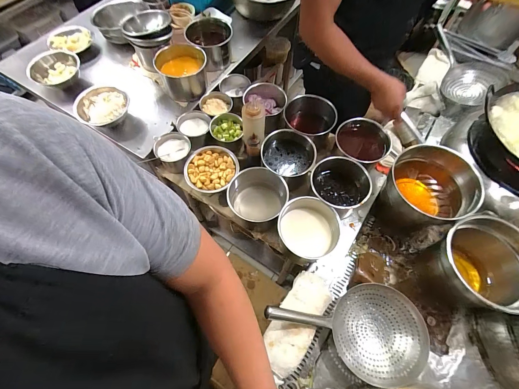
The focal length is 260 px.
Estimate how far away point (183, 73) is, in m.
0.892
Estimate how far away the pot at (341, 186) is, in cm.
80.7
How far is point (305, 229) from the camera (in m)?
0.693
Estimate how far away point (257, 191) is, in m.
0.722
